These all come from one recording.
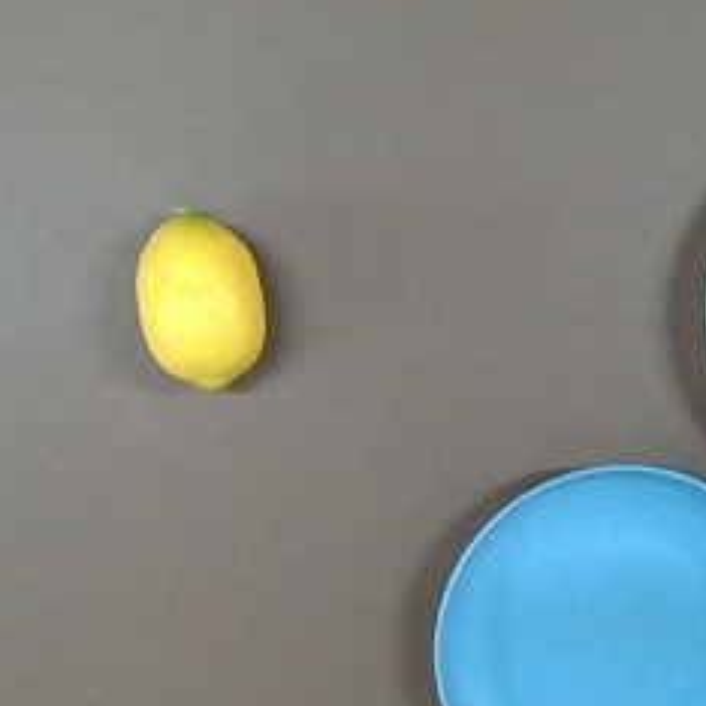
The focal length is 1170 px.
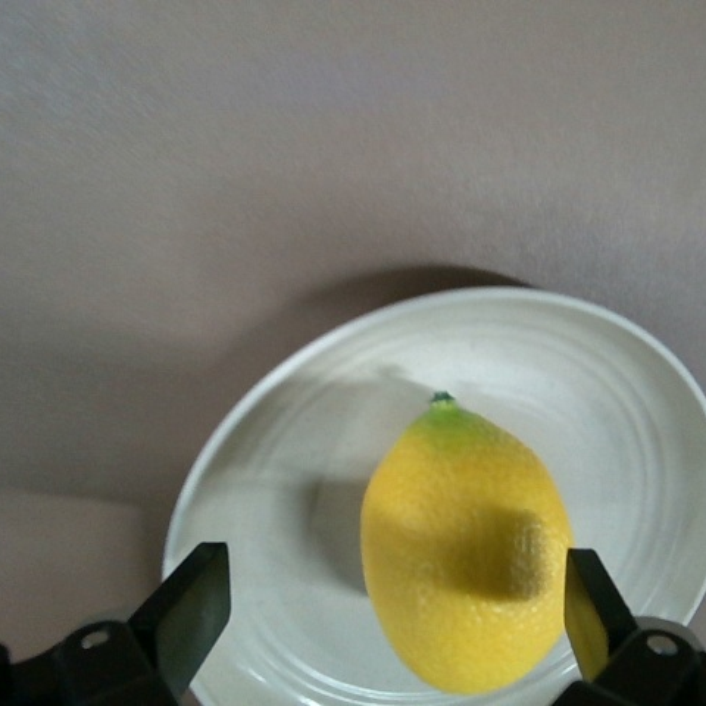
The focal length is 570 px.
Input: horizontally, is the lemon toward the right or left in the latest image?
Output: right
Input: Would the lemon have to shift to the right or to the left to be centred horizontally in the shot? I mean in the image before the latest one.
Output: right
